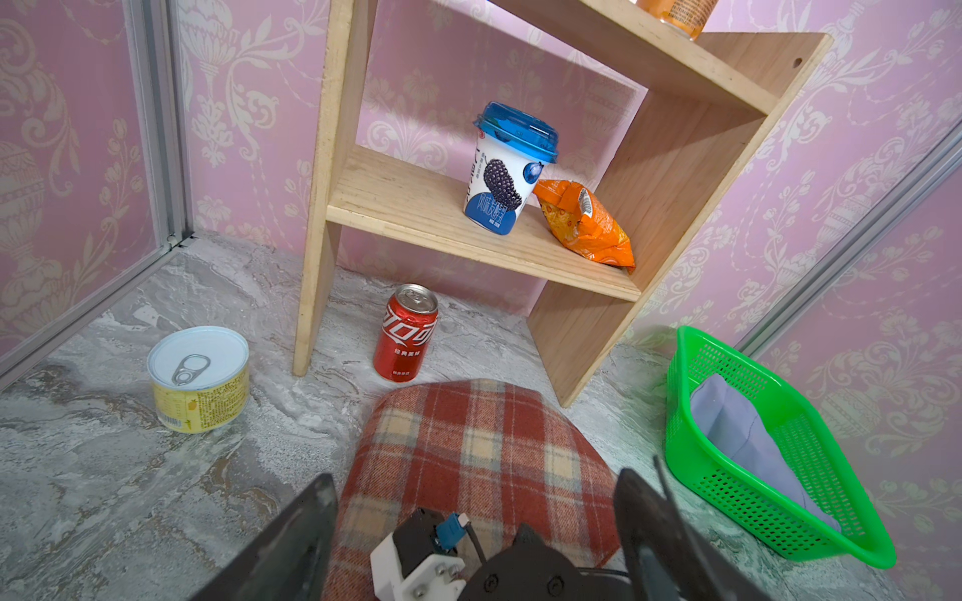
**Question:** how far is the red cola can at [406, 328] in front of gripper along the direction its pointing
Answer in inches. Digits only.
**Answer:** 11.0

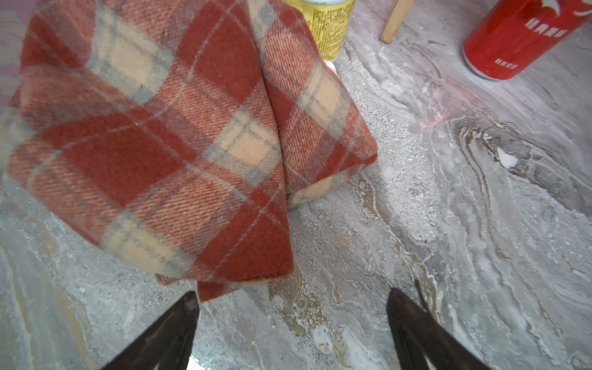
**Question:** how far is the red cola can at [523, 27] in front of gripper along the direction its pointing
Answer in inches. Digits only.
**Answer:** 6.3

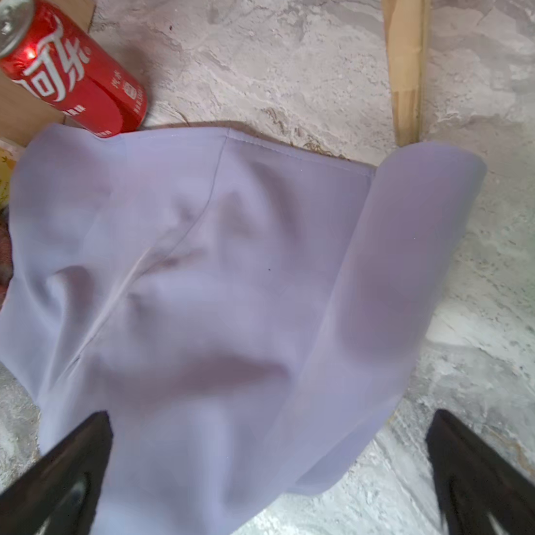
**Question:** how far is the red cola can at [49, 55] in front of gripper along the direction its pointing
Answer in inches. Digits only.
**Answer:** 8.2

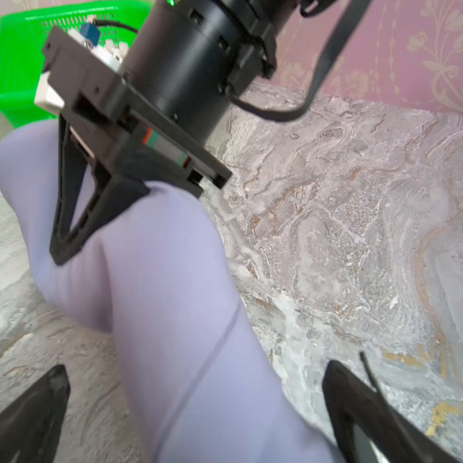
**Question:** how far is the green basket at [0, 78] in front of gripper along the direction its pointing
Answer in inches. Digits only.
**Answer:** 11.2

